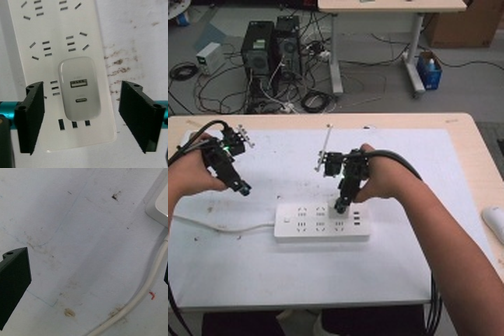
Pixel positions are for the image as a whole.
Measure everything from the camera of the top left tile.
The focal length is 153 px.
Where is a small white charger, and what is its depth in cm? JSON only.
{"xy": [79, 88], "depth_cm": 16.1}
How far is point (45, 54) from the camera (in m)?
0.16
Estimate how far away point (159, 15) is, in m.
0.18
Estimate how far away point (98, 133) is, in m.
0.16
